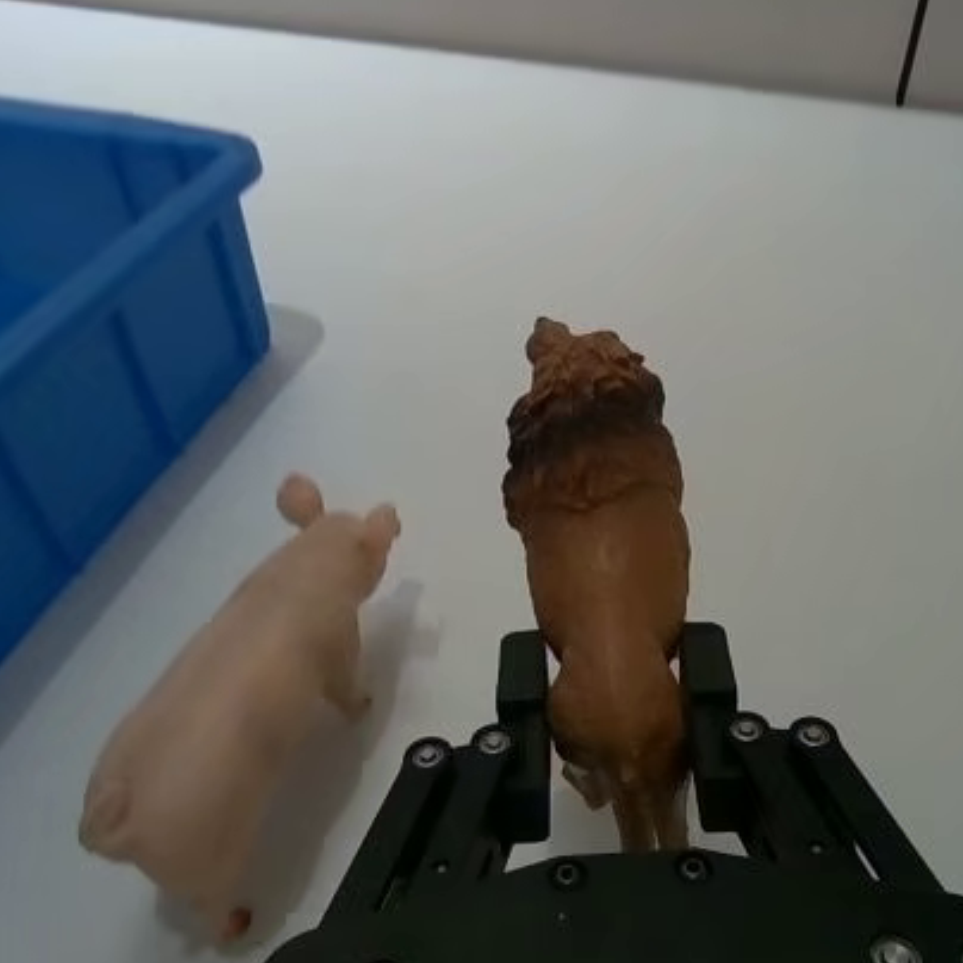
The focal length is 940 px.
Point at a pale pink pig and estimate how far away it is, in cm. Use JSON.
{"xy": [191, 763], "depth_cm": 16.6}
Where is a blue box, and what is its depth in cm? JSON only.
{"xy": [48, 311], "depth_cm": 22.0}
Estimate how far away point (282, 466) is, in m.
0.282
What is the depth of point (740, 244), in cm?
37.8
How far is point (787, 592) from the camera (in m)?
0.251
